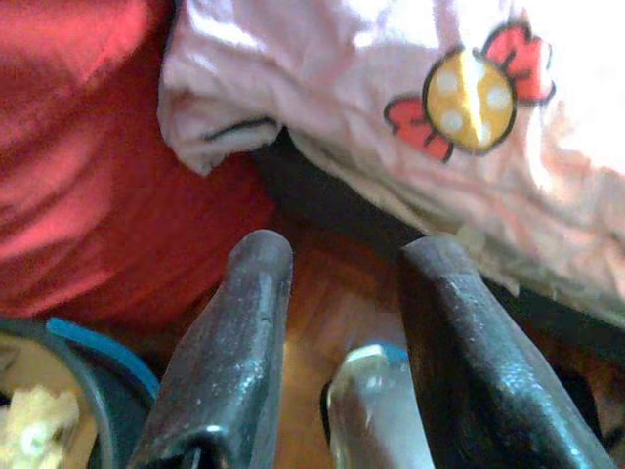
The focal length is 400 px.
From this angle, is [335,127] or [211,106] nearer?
[335,127]

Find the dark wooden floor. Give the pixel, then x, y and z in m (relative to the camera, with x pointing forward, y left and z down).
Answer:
(328, 284), at (0.661, -0.027, 0.085)

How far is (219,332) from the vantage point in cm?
6.2

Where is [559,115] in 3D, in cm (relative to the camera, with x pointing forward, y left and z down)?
(24.8, -15.8, -7.6)

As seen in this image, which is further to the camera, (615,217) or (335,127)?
(335,127)

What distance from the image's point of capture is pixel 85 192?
35.2cm

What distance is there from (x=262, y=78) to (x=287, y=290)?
265 mm

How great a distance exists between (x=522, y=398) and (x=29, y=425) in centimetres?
53.3

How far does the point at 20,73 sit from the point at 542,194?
338mm

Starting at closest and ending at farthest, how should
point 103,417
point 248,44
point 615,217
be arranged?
point 615,217, point 248,44, point 103,417

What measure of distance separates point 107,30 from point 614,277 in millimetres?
404

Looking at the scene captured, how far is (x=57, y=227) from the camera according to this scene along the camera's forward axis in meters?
0.34

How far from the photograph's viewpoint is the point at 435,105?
0.27m

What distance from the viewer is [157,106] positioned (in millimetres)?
396

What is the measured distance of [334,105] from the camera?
302 mm

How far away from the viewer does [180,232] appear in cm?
50.2

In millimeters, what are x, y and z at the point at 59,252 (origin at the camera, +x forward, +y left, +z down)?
(360, 234, 17)

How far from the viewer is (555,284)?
371 millimetres
